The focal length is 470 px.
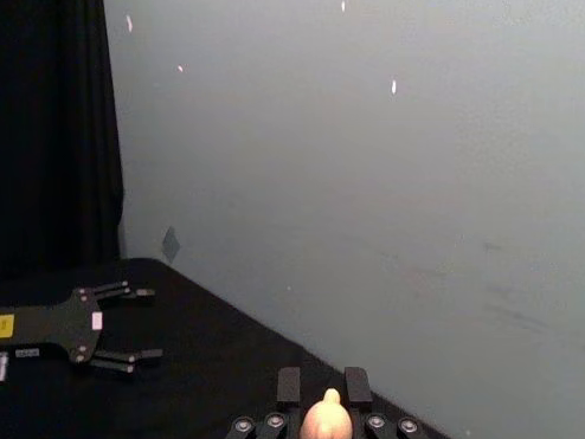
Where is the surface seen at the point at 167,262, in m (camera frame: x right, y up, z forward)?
(-0.247, -0.085, 0.925)

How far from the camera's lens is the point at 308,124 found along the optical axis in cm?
58.9

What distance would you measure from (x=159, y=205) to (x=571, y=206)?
72.6 cm

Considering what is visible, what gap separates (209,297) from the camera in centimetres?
79.5

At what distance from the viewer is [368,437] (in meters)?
0.133

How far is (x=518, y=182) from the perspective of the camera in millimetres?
409

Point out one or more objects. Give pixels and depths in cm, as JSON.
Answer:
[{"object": "knob", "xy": [327, 430], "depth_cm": 13.1}]

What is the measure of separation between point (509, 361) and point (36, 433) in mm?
484

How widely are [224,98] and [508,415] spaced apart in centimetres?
55.6

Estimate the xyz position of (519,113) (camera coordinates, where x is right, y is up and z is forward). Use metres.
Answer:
(0.196, 0.092, 0.400)

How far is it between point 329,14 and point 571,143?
302 millimetres

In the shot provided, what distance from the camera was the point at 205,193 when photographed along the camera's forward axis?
2.588ft

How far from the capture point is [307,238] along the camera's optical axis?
2.039 ft

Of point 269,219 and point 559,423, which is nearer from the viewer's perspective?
point 559,423

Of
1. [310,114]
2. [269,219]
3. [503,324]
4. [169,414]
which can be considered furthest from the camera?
[269,219]

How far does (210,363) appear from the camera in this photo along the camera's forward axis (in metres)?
0.603

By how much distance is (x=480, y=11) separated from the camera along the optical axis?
0.414 meters

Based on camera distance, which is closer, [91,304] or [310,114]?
[91,304]
